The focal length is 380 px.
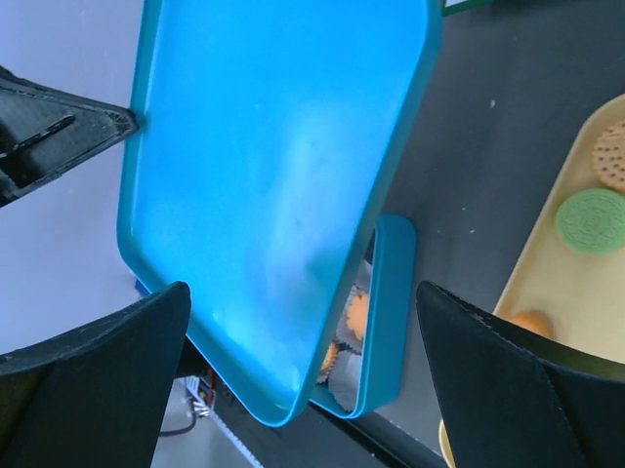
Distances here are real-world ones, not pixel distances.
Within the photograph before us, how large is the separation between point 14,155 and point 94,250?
60.0 centimetres

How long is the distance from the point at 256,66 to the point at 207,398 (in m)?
0.554

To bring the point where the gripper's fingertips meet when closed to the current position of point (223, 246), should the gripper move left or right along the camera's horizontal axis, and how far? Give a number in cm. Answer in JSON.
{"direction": "left", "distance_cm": 4.2}

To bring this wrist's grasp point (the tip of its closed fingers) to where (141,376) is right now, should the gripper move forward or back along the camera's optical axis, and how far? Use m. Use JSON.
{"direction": "back", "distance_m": 0.045}

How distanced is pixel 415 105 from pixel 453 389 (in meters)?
0.087

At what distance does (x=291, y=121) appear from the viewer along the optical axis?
0.158 metres

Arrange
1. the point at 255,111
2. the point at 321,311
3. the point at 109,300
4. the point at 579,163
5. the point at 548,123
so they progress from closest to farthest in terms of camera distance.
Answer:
the point at 321,311 → the point at 255,111 → the point at 579,163 → the point at 548,123 → the point at 109,300

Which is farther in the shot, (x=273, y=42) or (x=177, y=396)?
(x=177, y=396)

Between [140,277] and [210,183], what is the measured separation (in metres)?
0.093

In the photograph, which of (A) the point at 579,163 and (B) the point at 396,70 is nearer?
(B) the point at 396,70

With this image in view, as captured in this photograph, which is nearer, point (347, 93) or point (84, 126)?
point (347, 93)

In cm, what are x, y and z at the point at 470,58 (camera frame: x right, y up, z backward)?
(13.7, 15.5, -33.0)

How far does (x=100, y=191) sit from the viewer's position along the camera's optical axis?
2.441 ft

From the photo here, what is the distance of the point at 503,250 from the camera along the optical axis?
0.985 ft

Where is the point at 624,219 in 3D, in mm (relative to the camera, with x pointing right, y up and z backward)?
(198, 11, -239)

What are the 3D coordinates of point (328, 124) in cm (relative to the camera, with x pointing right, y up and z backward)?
(0.6, 4.2, -14.4)

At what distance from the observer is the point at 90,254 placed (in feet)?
2.490

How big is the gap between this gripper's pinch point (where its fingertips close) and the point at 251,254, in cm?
4.3

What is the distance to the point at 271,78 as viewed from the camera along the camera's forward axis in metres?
0.164

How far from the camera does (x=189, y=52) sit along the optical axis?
0.673 ft

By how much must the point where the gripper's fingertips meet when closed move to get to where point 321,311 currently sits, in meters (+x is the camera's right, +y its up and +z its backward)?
(0.007, -0.009, -0.003)

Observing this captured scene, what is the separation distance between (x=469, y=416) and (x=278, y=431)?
1.388 feet

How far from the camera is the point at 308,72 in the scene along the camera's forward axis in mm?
149

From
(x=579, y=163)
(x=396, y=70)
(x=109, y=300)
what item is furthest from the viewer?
(x=109, y=300)

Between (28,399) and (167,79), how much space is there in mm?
203

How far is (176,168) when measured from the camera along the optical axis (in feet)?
0.729

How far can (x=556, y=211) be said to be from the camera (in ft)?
0.885
